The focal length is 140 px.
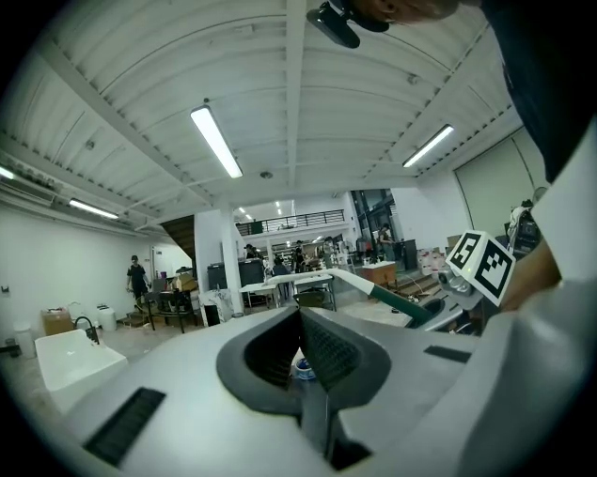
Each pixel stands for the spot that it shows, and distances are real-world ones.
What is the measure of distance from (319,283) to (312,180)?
2.33m

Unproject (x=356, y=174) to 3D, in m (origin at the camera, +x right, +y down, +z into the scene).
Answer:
(1.432, -1.590, 3.175)

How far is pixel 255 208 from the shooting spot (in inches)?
193.49

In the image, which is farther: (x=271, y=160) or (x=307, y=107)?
(x=271, y=160)

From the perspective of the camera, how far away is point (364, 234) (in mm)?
5510

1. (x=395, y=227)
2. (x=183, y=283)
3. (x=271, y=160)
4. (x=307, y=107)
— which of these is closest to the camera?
(x=307, y=107)

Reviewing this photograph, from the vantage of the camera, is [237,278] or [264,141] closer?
[264,141]

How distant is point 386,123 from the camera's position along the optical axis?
1618 millimetres

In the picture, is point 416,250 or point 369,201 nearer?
point 416,250

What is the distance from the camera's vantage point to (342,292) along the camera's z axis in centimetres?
302.1

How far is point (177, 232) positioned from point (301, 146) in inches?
173.99

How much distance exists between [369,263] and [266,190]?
2.98 m

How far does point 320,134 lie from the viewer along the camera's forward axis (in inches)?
73.18

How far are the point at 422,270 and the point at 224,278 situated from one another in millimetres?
5029

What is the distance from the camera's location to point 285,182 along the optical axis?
3.15 m

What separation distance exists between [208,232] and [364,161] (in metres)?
4.14

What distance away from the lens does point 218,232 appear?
12.713 ft

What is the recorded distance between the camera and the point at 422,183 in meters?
3.48

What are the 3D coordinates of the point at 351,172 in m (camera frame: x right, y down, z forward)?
(1.241, -1.570, 3.063)

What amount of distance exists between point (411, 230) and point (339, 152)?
4.02 m

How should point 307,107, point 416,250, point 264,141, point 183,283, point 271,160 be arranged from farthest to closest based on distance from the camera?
1. point 416,250
2. point 183,283
3. point 271,160
4. point 264,141
5. point 307,107

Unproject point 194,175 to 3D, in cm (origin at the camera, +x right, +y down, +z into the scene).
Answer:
(-192.7, -117.4, 215.3)

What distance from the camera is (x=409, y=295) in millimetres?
2348
